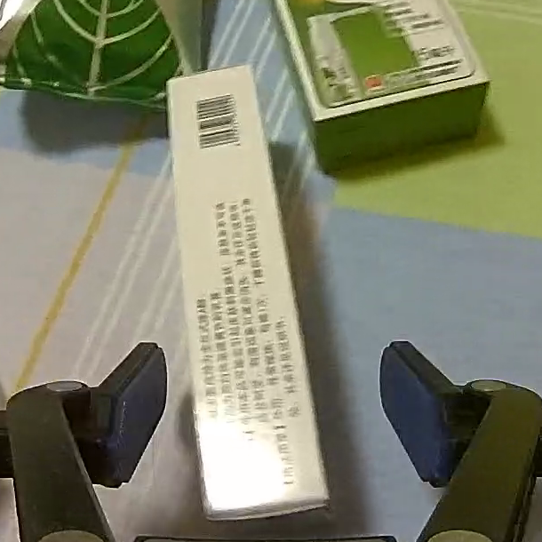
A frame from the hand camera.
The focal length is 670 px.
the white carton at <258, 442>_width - 2.5 centimeters
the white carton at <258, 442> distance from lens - 12.8 centimeters
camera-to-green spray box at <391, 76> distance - 19.3 centimeters
